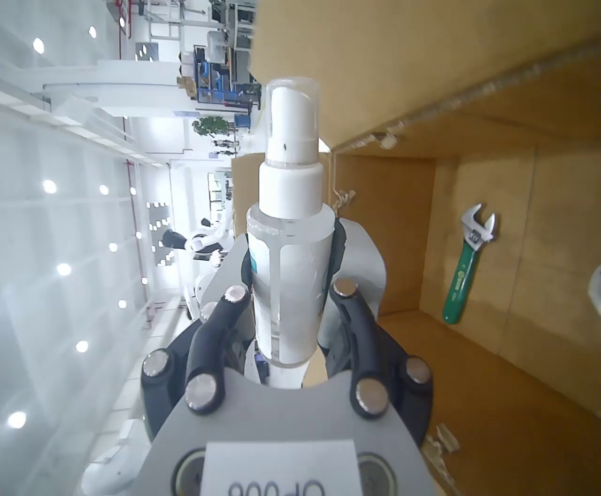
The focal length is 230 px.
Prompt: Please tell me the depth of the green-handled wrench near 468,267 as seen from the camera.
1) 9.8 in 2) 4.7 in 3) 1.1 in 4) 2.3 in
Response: 1

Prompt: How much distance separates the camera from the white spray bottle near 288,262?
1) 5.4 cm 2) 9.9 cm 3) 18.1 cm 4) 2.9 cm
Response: 2

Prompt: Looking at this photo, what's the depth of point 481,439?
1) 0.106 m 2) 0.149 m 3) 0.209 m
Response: 2

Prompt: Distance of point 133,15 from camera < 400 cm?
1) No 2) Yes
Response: 1

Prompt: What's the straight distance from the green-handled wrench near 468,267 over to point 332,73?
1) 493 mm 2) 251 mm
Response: 2

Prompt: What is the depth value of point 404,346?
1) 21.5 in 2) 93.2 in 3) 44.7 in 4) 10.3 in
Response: 4

